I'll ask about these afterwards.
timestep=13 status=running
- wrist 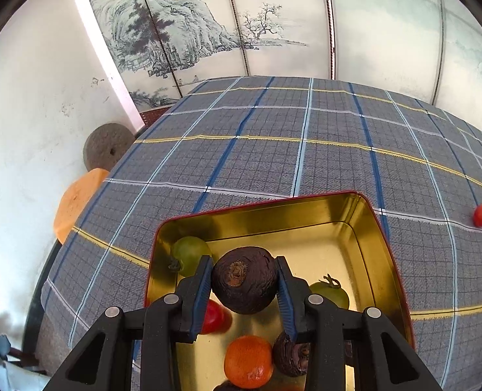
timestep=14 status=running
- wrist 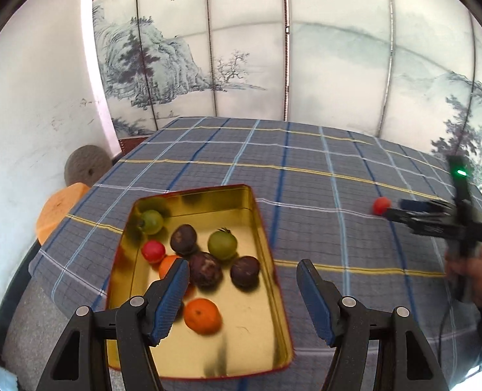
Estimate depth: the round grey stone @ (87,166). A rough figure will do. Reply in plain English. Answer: Looking through the camera, the round grey stone @ (87,166) is about 121 centimetres away.
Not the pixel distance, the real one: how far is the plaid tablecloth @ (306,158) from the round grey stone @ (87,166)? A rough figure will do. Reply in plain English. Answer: A string stretched from the plaid tablecloth @ (306,158) to the round grey stone @ (87,166) would measure 157 centimetres.
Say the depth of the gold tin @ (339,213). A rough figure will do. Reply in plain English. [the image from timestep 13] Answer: The z-distance from the camera to the gold tin @ (339,213) is 16 centimetres.
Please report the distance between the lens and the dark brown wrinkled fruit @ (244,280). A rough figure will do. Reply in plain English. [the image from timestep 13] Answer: The dark brown wrinkled fruit @ (244,280) has a depth from the camera of 9 centimetres.
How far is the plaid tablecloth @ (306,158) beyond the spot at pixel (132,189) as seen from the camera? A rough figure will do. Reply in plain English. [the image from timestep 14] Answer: The depth offset of the plaid tablecloth @ (306,158) relative to the spot at pixel (132,189) is 6 centimetres.
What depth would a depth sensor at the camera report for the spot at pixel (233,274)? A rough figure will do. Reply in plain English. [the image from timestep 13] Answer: Seen from the camera, the spot at pixel (233,274) lies at a depth of 9 centimetres.
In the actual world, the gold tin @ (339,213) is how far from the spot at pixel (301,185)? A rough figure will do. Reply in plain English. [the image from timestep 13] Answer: Between the gold tin @ (339,213) and the spot at pixel (301,185), the distance is 6 centimetres.
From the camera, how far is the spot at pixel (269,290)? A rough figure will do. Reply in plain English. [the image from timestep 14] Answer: In camera coordinates, the spot at pixel (269,290) has a depth of 21 centimetres.
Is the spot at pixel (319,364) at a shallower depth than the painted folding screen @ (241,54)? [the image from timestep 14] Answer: Yep.
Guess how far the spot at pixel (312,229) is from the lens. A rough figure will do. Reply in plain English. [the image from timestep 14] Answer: The estimated depth of the spot at pixel (312,229) from the camera is 28 centimetres.
